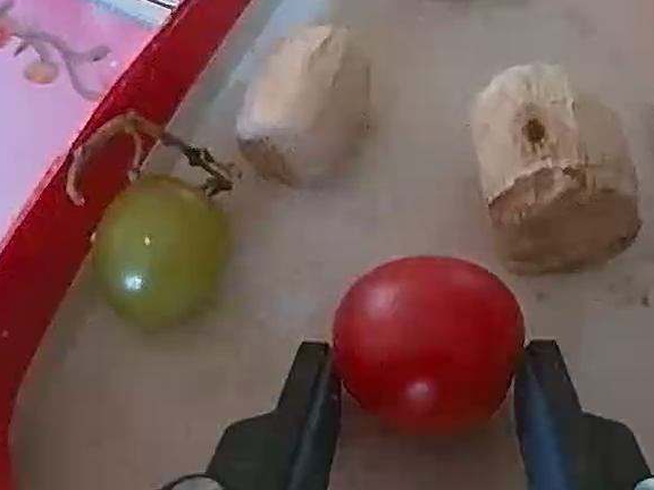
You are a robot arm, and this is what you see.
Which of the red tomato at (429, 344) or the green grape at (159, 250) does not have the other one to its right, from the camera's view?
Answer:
the red tomato
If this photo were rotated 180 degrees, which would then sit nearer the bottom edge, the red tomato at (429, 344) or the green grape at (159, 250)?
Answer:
the green grape
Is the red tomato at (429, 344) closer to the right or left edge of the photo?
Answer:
right
